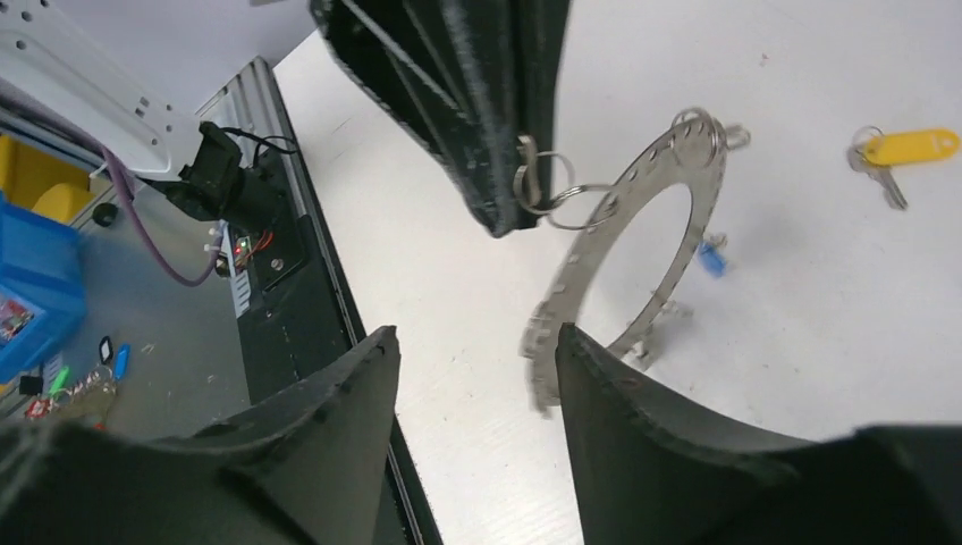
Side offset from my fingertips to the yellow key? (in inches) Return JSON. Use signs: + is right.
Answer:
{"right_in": 11}
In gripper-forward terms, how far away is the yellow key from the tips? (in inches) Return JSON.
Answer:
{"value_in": 7}
